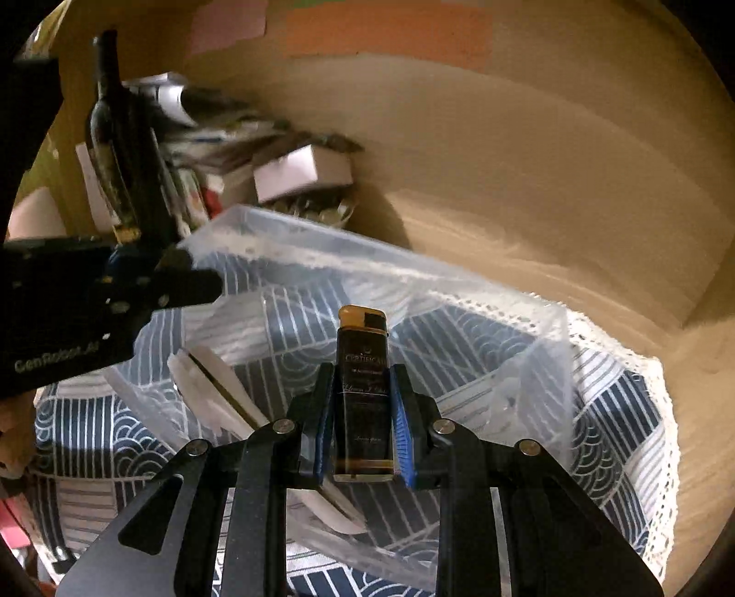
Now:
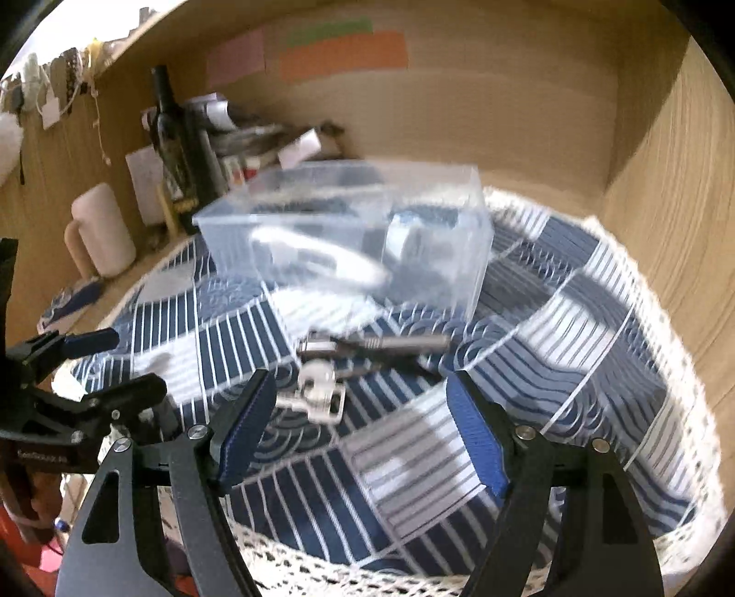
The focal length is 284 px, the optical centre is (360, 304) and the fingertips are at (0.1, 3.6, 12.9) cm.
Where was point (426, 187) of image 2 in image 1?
[468, 284]
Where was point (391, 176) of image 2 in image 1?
[419, 263]
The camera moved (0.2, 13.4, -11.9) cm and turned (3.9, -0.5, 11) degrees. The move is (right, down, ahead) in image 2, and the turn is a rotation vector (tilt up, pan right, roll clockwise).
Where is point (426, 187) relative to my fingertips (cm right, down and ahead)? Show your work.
Same point in image 1: (468, 284)
Lens distortion: too large to triangulate
Depth ≈ 31.3 cm
Right of the camera ≈ 7.9 cm
Down from the camera ≈ -14.0 cm
From the fingertips = (right, down, depth) - fingertips = (7.9, -14.0, 31.3) - (0.1, 3.6, 12.9) = (7.8, -17.6, 18.4) cm
Is that point where the fingertips would close? no
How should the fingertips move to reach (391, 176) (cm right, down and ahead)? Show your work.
Same point in image 1: (419, 263)
Lens distortion: too large to triangulate
Depth ≈ 31.2 cm
Right of the camera ≈ 3.7 cm
Down from the camera ≈ -15.3 cm
From the fingertips = (right, down, depth) - fingertips = (3.7, -15.3, 31.2) - (0.1, 3.6, 12.9) = (3.6, -18.9, 18.3) cm
Is that point where the fingertips would close? no
